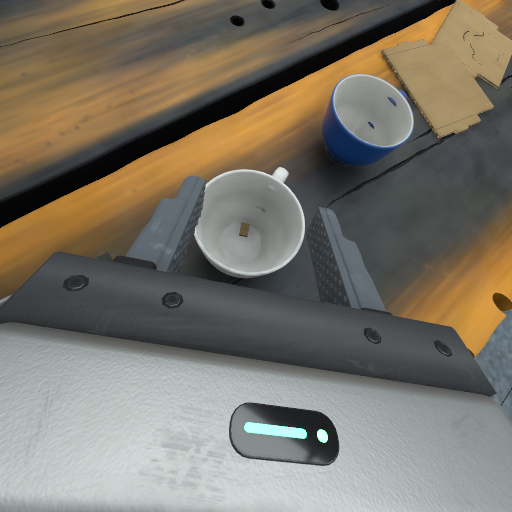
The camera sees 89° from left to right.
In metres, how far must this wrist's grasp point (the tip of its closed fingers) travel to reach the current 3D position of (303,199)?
0.147

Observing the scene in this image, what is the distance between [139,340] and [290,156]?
28.4 centimetres

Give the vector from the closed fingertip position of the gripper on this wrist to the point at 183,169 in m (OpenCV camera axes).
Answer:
(-0.077, -0.061, 0.117)

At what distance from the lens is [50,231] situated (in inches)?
8.98

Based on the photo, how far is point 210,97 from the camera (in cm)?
29.7

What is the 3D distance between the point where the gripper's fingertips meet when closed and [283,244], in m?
0.089

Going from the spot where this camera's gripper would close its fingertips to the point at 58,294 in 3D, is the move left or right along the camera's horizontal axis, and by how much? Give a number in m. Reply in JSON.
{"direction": "left", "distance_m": 0.043}

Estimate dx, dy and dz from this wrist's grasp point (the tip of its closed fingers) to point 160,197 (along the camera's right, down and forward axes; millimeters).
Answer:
(-96, -30, 105)

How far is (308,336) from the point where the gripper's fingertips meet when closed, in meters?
0.101

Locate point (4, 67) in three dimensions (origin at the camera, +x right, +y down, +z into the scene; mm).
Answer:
(-252, -189, 260)

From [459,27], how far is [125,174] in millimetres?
563

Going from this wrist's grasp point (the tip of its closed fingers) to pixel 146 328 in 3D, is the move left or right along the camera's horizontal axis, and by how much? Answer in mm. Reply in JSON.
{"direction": "left", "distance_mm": 24}

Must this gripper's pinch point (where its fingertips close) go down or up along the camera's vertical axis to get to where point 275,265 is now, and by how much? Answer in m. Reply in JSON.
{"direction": "down", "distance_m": 0.035}

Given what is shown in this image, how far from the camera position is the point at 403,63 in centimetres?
36.7

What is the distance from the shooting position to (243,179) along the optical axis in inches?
8.54

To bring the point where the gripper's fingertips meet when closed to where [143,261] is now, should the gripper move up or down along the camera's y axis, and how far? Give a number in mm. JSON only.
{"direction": "down", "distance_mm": 29}

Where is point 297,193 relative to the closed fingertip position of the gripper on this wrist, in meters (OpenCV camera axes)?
(0.044, -0.041, 0.135)

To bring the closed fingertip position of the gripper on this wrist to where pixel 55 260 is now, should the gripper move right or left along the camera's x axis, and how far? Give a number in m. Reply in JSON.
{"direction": "left", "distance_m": 0.048}

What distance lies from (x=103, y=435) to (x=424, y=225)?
1.157 feet

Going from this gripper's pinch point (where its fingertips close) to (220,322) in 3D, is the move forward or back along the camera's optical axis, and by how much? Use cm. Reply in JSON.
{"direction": "back", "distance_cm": 9.2}
